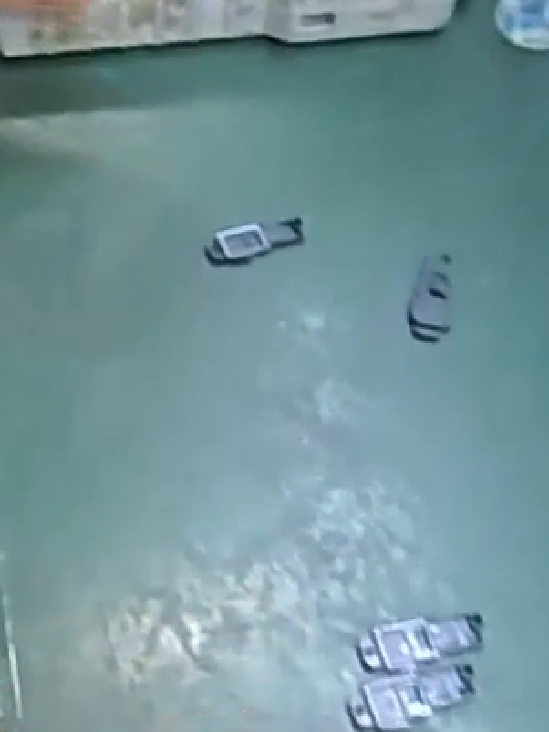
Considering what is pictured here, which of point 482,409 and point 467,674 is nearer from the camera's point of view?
point 467,674

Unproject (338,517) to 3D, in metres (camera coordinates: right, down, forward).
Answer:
(0.021, 0.051, 0.358)

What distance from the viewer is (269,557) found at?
0.35 m

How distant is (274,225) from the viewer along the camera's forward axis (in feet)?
1.40

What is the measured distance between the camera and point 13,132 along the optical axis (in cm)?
44.9

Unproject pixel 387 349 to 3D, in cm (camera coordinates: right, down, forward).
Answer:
(4.1, -0.6, 40.0)

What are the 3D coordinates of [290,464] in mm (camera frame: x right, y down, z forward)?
(6, 34, 367)

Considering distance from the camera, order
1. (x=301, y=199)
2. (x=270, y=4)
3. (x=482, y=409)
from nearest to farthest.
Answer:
(x=482, y=409), (x=301, y=199), (x=270, y=4)

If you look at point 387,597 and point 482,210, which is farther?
point 482,210

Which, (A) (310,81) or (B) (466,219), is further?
(A) (310,81)

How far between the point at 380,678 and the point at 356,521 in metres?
0.06

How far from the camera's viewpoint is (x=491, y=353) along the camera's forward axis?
0.40 meters

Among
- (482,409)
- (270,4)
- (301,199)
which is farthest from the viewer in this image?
(270,4)

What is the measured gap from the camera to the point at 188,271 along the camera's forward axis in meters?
0.41

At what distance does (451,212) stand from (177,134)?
11.9cm

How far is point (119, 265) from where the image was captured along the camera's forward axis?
0.41m

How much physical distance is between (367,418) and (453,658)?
91 mm

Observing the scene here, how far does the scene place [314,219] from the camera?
43.0 cm

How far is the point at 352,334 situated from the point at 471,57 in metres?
0.17

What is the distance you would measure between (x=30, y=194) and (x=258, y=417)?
0.443ft

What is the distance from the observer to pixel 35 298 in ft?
1.31

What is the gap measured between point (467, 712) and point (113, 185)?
0.24m

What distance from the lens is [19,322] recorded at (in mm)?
392
